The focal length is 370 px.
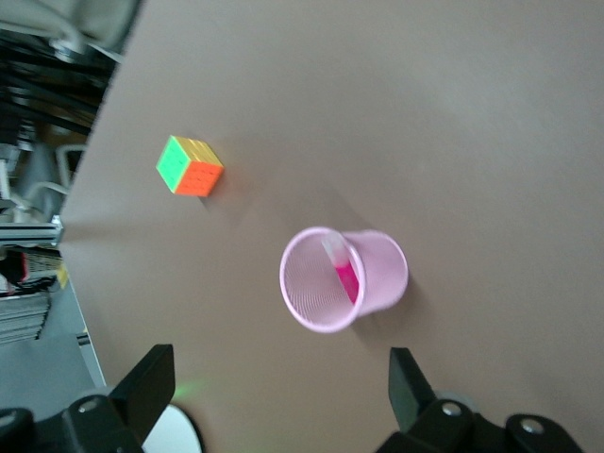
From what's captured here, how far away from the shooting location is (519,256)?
30.7cm

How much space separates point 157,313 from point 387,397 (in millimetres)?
444

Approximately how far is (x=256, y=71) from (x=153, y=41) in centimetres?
28.8

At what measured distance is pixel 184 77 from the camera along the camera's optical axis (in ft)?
1.969

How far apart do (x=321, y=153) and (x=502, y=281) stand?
9.23 inches

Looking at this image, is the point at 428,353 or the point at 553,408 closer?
the point at 553,408

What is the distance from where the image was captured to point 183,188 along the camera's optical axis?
1.713 feet

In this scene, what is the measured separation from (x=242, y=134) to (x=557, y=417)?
465 mm

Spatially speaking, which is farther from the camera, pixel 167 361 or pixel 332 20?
pixel 332 20

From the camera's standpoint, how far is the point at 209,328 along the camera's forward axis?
563mm

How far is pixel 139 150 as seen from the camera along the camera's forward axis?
0.689 metres

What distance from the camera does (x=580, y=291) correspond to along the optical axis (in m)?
0.281

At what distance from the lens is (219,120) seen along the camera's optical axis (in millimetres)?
545

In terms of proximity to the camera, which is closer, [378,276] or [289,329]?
[378,276]

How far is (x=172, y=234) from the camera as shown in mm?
623

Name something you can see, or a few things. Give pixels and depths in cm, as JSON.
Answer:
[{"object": "pink marker", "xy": [346, 279], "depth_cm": 34.2}, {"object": "light pink cup", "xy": [387, 274], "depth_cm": 33.3}, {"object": "coloured cube", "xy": [188, 167], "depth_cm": 49.9}]

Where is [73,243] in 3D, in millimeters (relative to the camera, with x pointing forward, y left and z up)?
(891, 568, -33)

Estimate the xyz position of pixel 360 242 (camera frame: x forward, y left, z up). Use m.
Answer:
(0.327, -0.049, -0.010)
